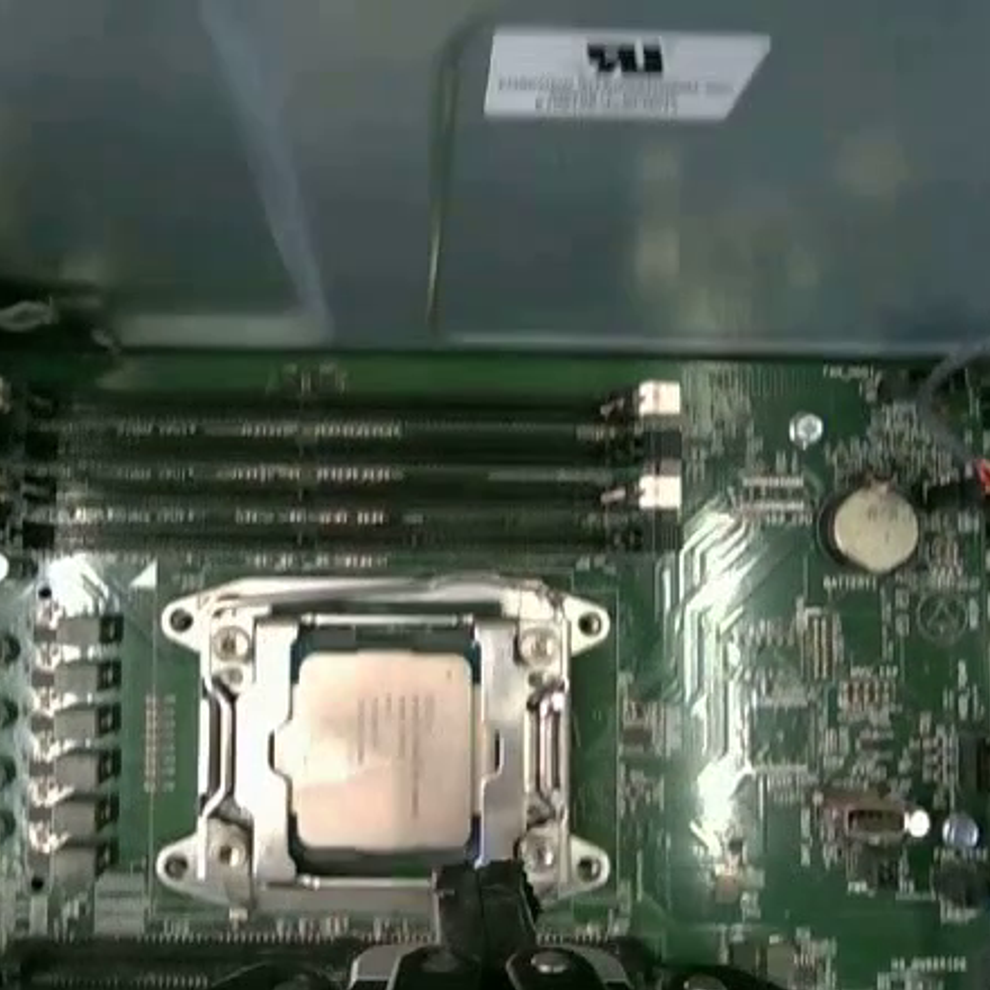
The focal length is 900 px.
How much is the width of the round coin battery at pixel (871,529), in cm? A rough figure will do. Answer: I'd estimate 2 cm.
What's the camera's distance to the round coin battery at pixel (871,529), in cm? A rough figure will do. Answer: That's 20 cm.
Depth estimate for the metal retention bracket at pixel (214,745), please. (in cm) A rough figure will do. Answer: The metal retention bracket at pixel (214,745) sits about 20 cm away.
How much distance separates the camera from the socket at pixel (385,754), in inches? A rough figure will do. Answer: 8 in.
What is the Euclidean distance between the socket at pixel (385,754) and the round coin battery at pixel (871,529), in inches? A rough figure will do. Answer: Somewhere around 5 in.
